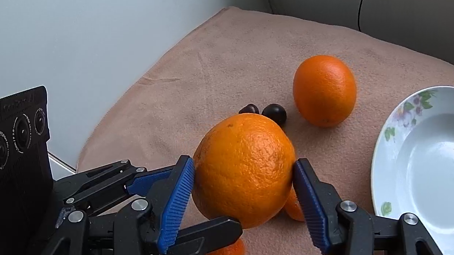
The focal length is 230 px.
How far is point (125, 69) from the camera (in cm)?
37.4
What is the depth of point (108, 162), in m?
0.30
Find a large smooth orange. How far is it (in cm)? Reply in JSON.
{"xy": [244, 158], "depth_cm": 10.7}
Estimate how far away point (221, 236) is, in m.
0.10
